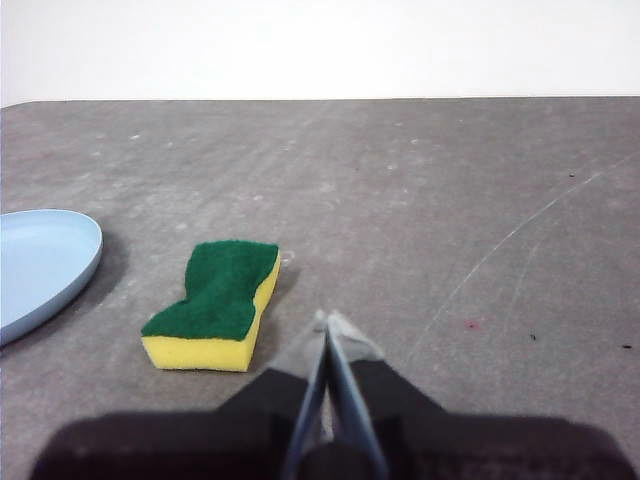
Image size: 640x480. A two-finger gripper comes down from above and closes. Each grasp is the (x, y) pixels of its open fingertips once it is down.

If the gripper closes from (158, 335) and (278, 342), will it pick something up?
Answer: Yes

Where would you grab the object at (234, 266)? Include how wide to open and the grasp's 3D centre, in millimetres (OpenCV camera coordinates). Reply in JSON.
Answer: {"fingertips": [[176, 298], [280, 328]], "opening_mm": 90, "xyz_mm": [-72, 52, 317]}

